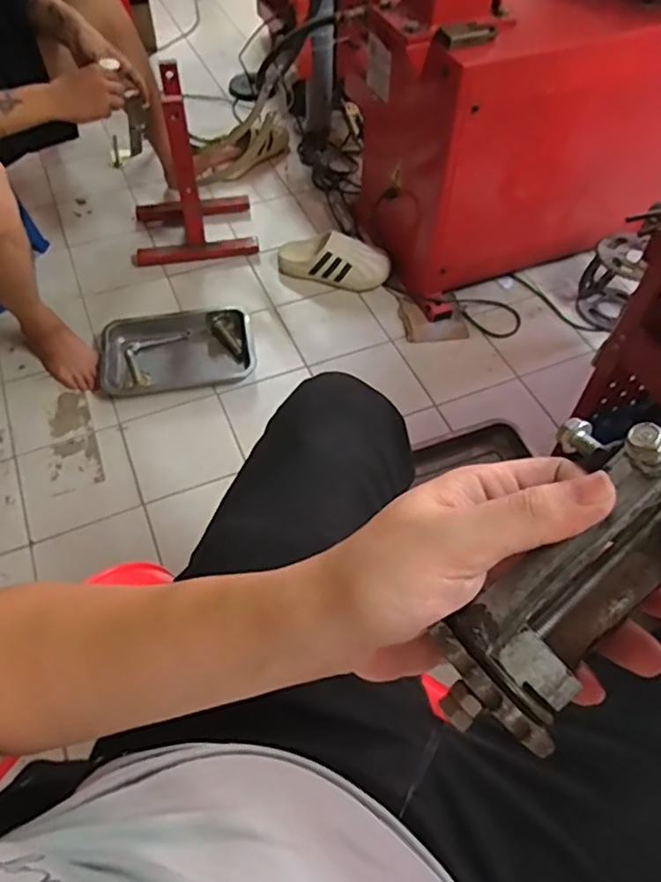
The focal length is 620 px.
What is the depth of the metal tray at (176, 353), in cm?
131.8
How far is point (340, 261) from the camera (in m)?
1.384
